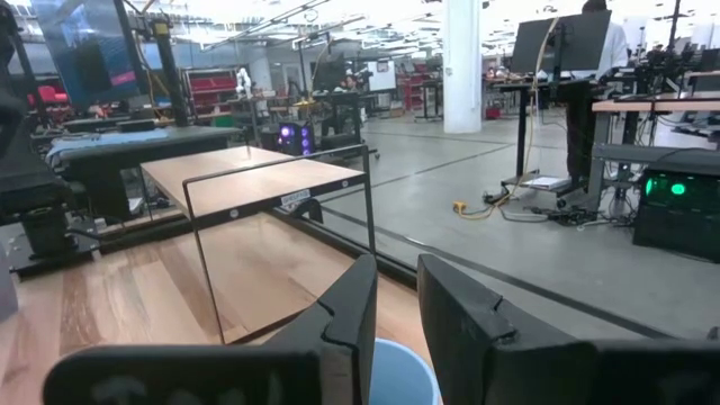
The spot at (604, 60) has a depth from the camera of 2.651 m.
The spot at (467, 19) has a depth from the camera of 4.822 m.
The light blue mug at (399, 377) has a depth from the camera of 0.231 m.
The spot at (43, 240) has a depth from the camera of 0.599 m.
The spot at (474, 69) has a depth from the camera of 4.964 m.
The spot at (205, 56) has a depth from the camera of 4.513 m.
